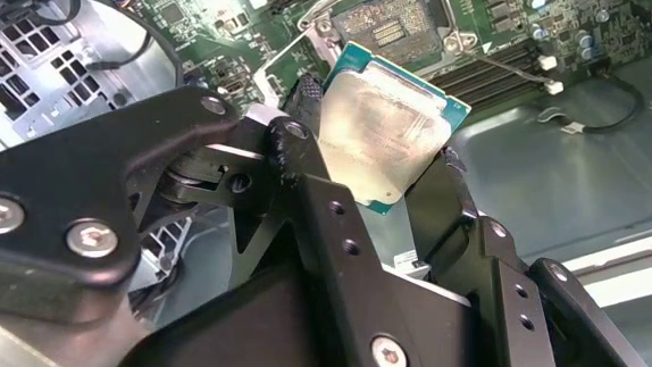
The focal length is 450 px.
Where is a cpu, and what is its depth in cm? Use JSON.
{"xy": [384, 136], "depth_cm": 14.3}
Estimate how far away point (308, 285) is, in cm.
7.3
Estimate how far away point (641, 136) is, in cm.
25.6
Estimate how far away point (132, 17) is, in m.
0.28
